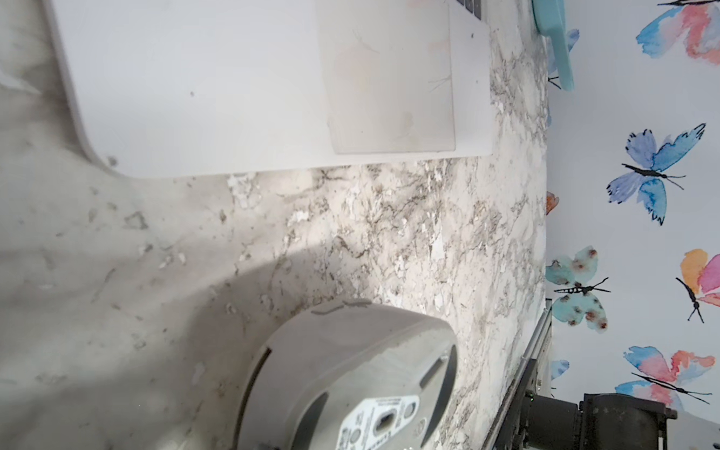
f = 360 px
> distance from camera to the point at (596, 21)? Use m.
0.639 m
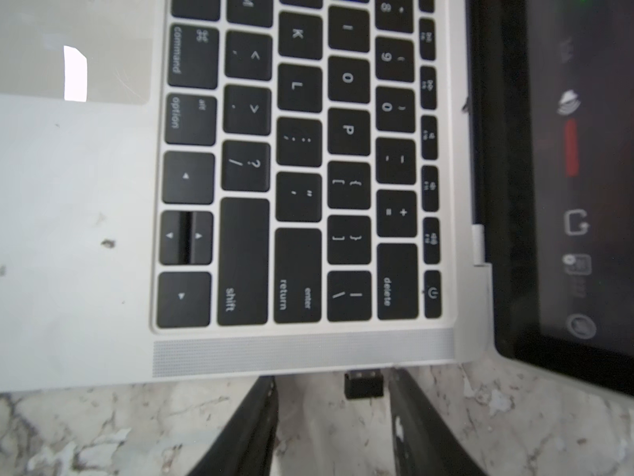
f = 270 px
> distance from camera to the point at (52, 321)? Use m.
0.084 m
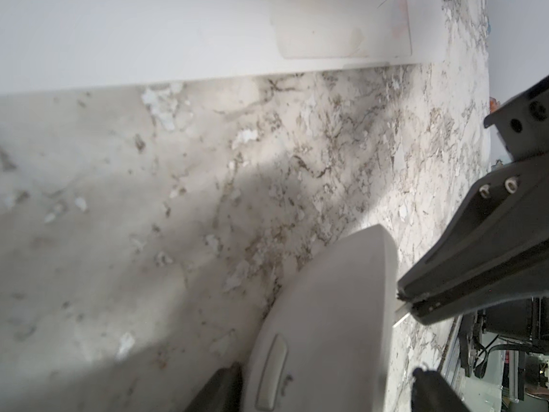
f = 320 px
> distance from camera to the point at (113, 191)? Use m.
0.080 m
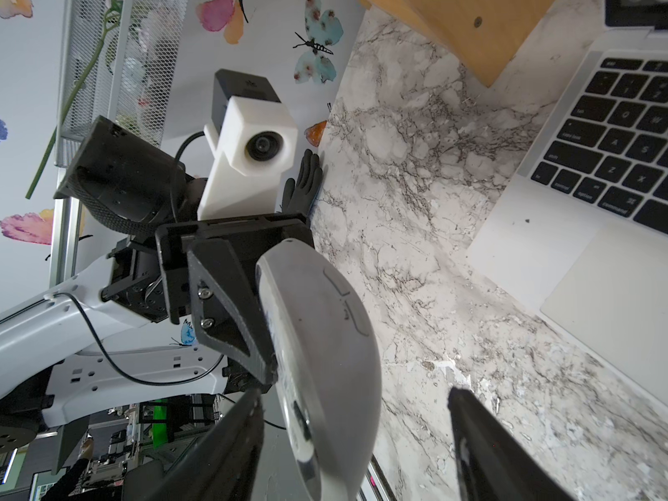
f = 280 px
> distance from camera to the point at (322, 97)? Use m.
0.633 m
